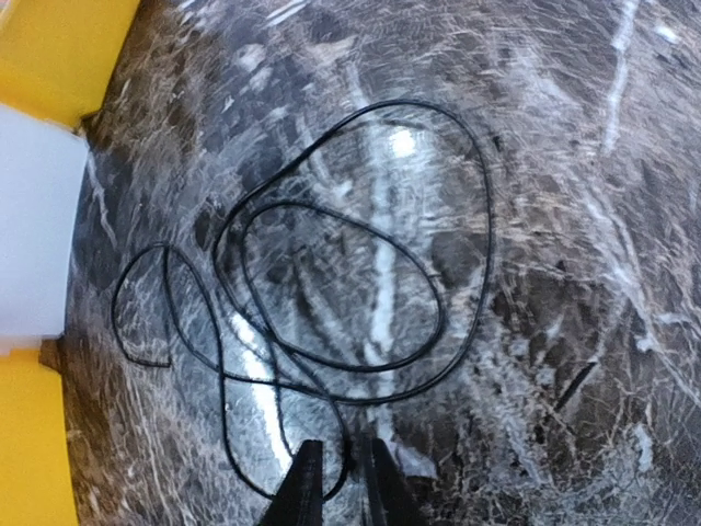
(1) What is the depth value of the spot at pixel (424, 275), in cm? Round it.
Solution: 10 cm
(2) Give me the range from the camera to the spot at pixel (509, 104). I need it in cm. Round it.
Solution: 10 cm
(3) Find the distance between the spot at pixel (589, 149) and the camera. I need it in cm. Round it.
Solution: 9 cm
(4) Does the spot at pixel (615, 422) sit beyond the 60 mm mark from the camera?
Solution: Yes
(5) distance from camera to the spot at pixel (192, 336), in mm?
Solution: 124 mm
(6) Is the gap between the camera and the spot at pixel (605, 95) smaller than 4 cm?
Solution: No
